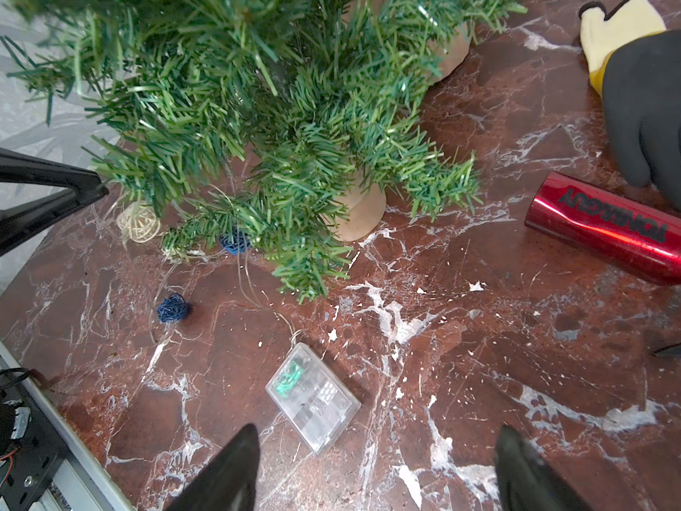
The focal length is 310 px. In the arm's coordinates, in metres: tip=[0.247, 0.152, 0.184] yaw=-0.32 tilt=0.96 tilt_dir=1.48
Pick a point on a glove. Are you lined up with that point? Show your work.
Glove: at (672, 80)
Spot straight below the gripper: (445, 430)
Offset right in the picture ≈ 0.218 m
Offset up in the picture ≈ 0.250 m
Picture right, in the arm's axes = (cos(yaw), sin(yaw)) = (cos(-0.32), sin(-0.32)) = (0.949, -0.315)
Picture up, in the arm's axes = (-sin(yaw), cos(yaw)) = (0.315, 0.949)
Move = offset right * picture right + offset up * picture up = 0.218 * (0.949, -0.315) + 0.250 * (0.315, 0.949) = (0.286, 0.169) m
Goal = tip + move = (0.247, 0.152) + (0.286, 0.169) = (0.533, 0.321) m
Length of the move = sqrt(0.286^2 + 0.169^2) = 0.332 m
Lined up (within 0.02 m)? 0.332 >= 0.02, so no
